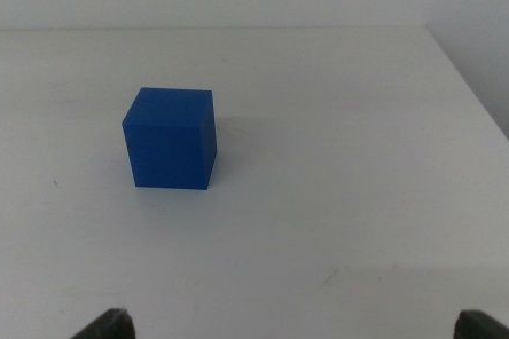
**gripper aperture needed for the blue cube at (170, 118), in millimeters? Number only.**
65

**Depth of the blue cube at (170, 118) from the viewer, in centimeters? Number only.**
34

